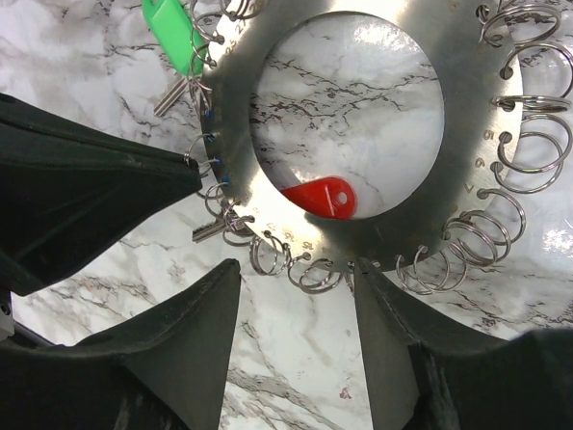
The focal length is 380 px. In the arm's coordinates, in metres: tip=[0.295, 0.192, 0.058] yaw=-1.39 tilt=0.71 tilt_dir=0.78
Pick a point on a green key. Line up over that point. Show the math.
Green key: pixel (168, 21)
Going straight down, the gripper lands at: (332, 236)
Error right in the picture: about -0.089 m
Error up in the picture: about 0.101 m
Picture right, in the arm's axes = (cos(yaw), sin(yaw)) = (cos(-1.39), sin(-1.39)) = (0.180, -0.984)
Picture up, in the arm's axes = (-sin(yaw), cos(yaw)) = (0.984, 0.180)
Move = error right * picture right + error up * picture up = -0.089 * (0.180, -0.984) + 0.101 * (0.984, 0.180) = (0.083, 0.106) m
Goal = tip + move = (0.295, 0.192) + (0.083, 0.106) = (0.378, 0.298) m
Length of the move = sqrt(0.083^2 + 0.106^2) = 0.135 m
Lined up already (within 0.02 m)? 0.135 >= 0.02, so no
